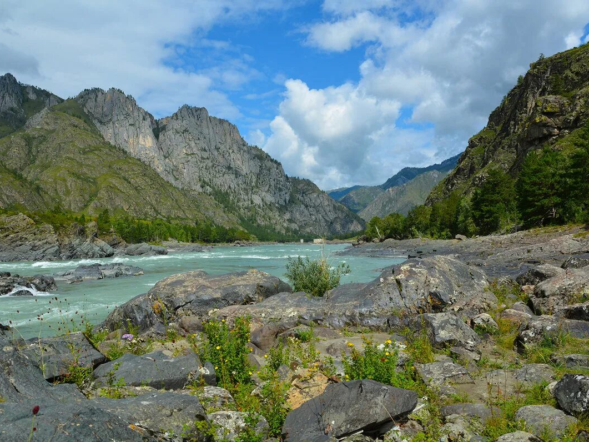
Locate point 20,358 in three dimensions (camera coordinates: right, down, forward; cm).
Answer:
(-471, 237, 600)

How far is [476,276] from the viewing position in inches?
605

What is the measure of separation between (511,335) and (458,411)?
5.28 m

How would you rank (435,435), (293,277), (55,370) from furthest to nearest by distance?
(293,277) → (55,370) → (435,435)

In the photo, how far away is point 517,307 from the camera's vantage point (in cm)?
1182

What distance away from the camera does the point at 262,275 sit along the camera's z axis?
697 inches

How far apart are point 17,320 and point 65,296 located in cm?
1209

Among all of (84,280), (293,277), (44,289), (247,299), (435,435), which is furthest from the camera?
(84,280)

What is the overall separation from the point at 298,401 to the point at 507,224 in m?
69.6

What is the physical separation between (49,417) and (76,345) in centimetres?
518

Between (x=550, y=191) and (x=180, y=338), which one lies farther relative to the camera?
(x=550, y=191)

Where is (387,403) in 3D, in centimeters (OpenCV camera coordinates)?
(150, 293, 552)

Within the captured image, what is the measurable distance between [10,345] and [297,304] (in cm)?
969

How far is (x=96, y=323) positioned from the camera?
759 inches

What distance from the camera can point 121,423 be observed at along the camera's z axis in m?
4.02

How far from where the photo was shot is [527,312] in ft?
37.1

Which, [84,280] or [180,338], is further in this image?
[84,280]

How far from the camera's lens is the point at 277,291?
56.8 feet

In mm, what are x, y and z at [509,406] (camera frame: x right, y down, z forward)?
(3644, 3146, 5791)

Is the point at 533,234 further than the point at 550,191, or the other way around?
the point at 550,191

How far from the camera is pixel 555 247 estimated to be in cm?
3182

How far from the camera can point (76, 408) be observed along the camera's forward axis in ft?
13.1

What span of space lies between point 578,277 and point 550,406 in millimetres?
8350
